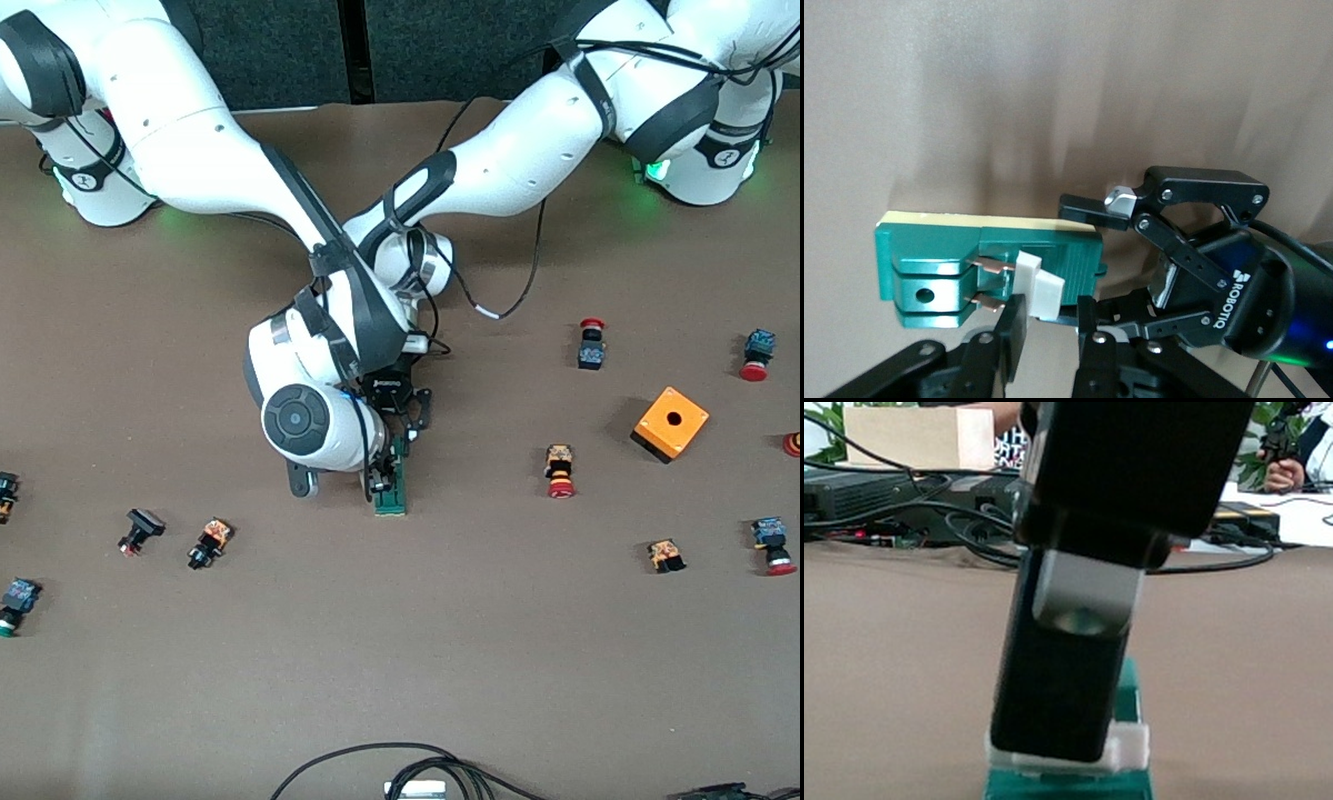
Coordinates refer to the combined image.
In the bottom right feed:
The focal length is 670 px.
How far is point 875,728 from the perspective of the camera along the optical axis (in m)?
0.278

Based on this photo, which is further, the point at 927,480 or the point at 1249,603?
the point at 927,480

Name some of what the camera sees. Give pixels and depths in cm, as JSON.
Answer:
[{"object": "handle", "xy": [1118, 752], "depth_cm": 16.8}]

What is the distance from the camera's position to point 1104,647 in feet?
0.488

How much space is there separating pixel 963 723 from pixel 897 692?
0.051 m

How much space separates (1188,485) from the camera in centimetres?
12.0

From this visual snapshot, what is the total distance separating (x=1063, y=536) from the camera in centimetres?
13.2

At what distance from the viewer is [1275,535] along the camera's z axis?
0.711 meters

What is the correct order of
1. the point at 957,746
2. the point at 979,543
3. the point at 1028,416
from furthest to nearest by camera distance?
the point at 979,543
the point at 957,746
the point at 1028,416

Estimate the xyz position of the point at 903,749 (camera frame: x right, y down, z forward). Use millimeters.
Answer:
(-62, 57, 260)

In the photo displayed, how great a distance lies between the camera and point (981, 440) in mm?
1149

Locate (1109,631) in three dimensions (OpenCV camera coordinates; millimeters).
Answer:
(9, 7, 145)

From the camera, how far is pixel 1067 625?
0.472 ft

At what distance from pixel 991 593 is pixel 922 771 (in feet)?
0.840

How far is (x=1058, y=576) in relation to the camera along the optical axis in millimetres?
138

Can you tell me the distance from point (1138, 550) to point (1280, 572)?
448 millimetres

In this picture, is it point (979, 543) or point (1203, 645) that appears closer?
point (1203, 645)

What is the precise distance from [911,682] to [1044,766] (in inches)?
6.82
